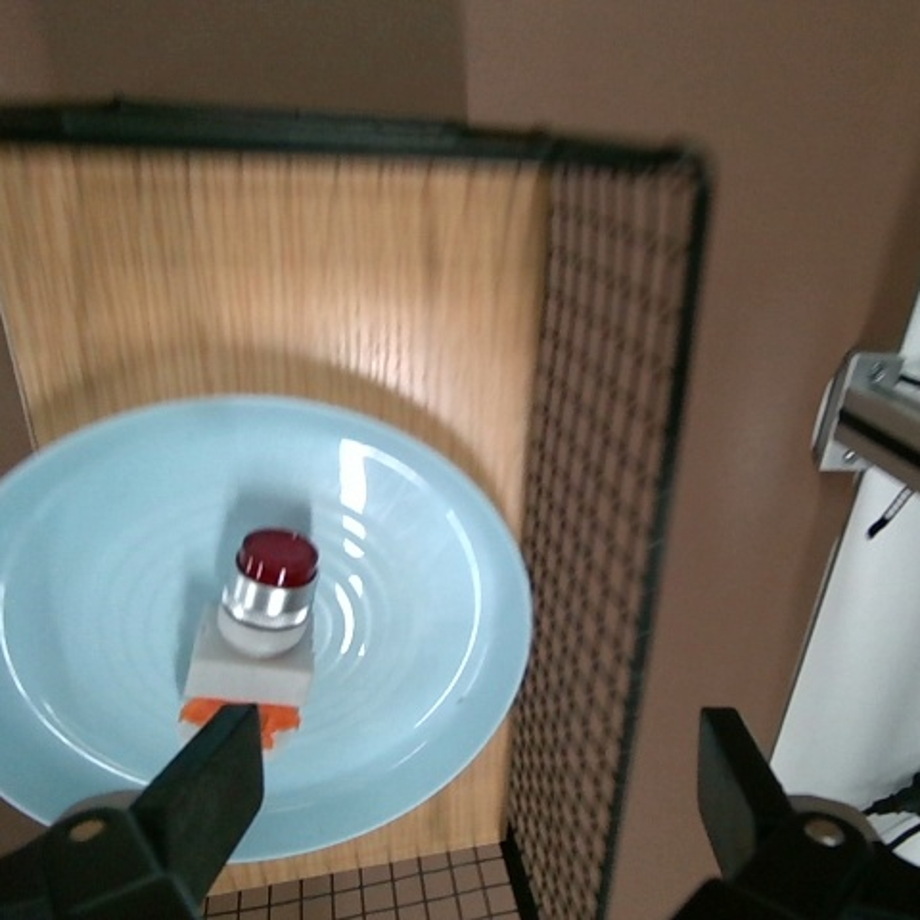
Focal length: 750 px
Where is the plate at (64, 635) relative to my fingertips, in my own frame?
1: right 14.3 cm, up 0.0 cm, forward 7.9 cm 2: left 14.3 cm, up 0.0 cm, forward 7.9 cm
2
